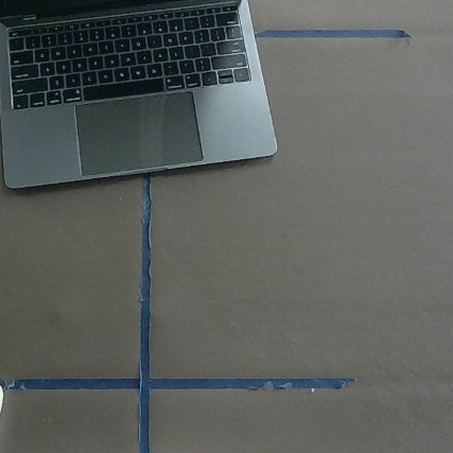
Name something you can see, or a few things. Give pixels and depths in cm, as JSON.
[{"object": "grey laptop", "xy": [63, 9], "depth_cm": 89.5}]
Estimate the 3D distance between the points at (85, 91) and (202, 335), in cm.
30.1
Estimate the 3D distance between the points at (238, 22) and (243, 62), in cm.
5.3
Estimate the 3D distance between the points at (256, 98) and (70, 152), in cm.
22.1
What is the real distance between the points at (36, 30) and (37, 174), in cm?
18.0
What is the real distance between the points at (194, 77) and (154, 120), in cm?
6.9
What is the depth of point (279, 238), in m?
0.81
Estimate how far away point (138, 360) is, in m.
0.77
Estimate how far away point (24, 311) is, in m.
0.78
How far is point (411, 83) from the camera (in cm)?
87.9
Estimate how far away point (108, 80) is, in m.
0.86
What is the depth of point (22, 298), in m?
0.79
